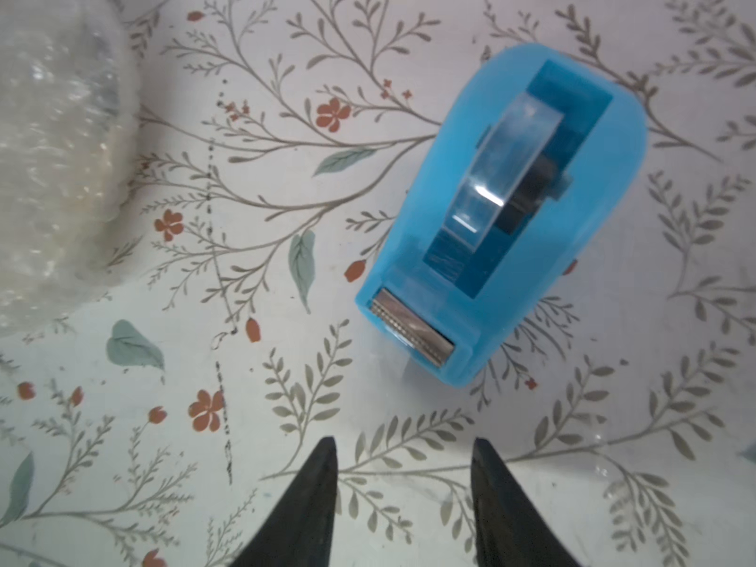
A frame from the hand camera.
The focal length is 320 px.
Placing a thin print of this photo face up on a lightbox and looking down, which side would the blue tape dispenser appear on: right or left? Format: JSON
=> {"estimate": "right"}
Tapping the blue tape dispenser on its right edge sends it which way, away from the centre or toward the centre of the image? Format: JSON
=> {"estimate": "toward the centre"}
